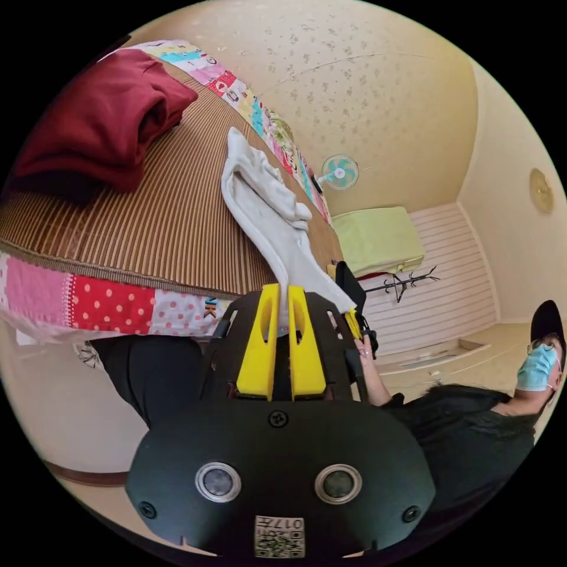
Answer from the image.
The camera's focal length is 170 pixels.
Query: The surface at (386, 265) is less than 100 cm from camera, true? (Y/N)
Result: N
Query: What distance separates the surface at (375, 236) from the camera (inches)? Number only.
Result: 93.4
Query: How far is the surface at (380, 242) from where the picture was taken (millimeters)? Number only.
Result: 2339
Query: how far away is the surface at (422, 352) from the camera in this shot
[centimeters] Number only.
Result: 212.6
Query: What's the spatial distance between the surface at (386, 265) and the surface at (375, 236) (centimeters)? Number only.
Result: 49.4
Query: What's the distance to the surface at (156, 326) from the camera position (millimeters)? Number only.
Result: 195
